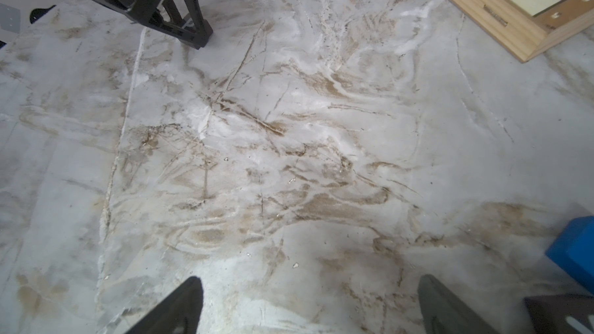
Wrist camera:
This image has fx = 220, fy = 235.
Input: Depth to the block at [571, 321], please. Reply in plain English.
Output: Looks like 115 millimetres.
Input: What is the two-direction offset between the gripper axis and the block at [571, 321]? Reply in plain English.
Output: 135 millimetres right and 33 millimetres down should do it.
